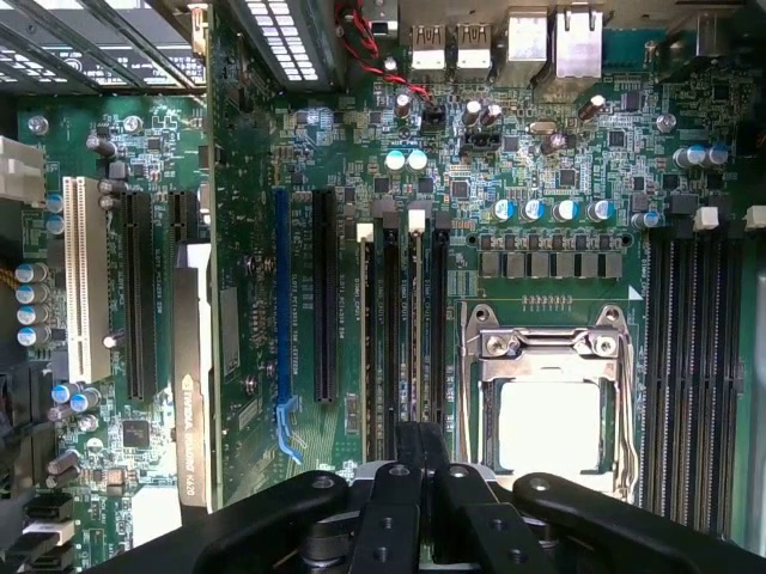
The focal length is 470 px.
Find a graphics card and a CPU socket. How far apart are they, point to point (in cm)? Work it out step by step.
Graphics card: pixel (196, 396), depth ≈ 13.8 cm
CPU socket: pixel (554, 414), depth ≈ 20.0 cm
Difference across the image ≈ 13.0 cm
Depth difference = 20.0 - 13.8 = 6.2 cm
Distance = √(difference across the image² + depth difference²) = √(13.0² + 6.2²) = 14.4 cm
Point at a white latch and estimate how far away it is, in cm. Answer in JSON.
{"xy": [418, 221], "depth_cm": 18.5}
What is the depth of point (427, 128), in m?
0.195
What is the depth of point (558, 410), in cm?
20.0
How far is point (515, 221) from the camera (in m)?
0.202
